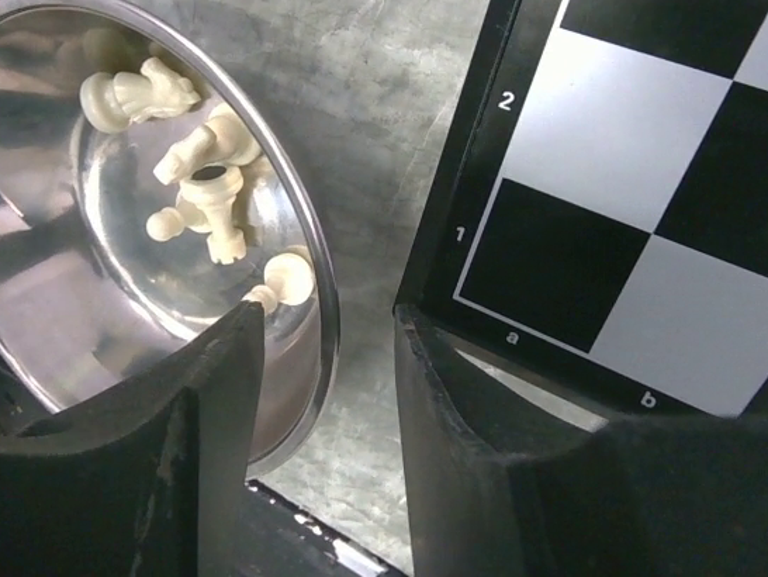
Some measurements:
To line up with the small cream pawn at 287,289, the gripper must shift left.
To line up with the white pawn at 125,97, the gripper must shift left.
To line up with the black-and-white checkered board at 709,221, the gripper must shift right.
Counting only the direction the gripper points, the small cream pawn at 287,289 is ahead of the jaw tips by 2.2 centimeters.
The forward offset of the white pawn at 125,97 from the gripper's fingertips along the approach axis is 6.0 centimeters.
